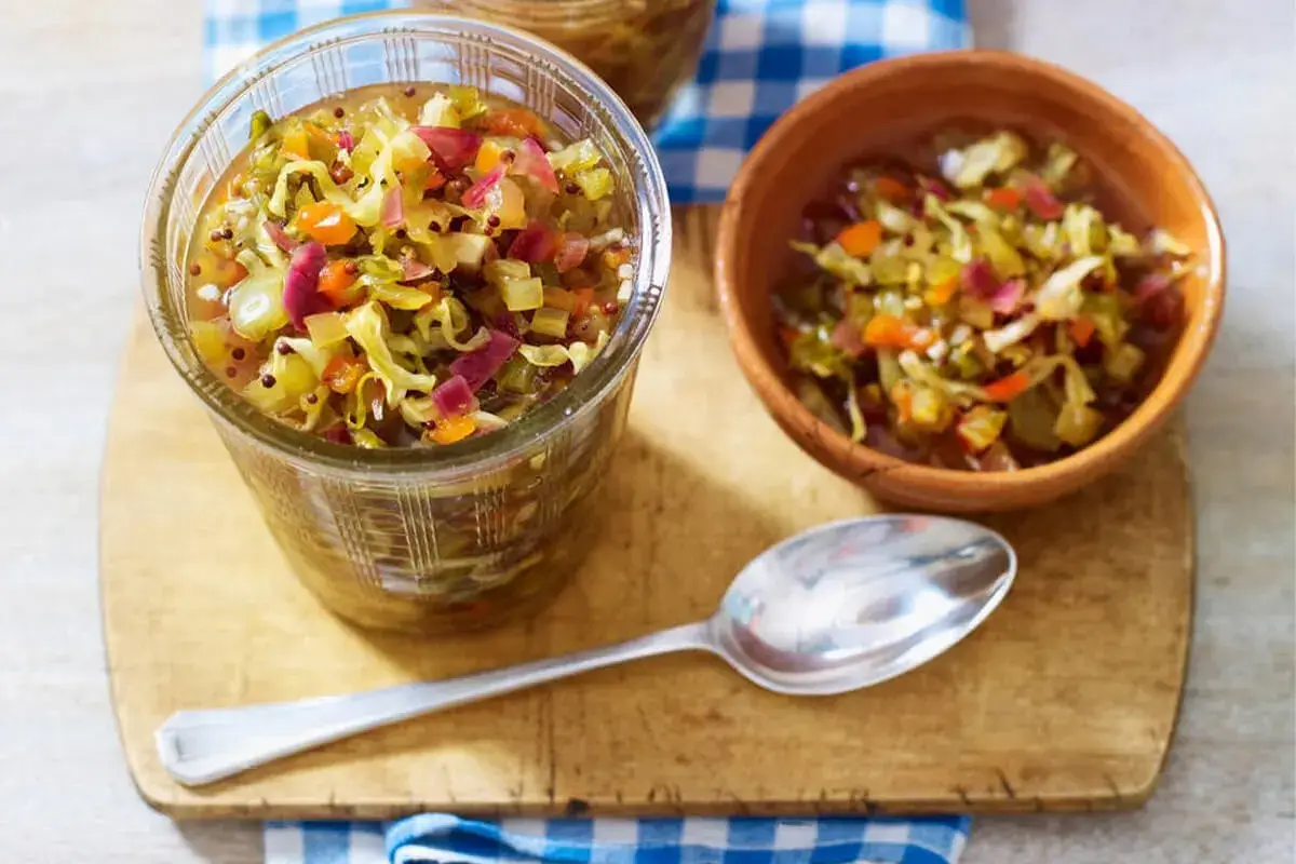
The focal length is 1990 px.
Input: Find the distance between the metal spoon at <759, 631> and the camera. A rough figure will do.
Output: 416 mm
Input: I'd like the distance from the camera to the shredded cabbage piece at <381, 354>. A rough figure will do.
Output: 341 mm
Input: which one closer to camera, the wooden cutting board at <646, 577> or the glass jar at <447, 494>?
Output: the glass jar
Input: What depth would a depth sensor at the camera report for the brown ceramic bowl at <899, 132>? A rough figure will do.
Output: 456 mm
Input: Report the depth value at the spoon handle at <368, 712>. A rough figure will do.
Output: 405 mm
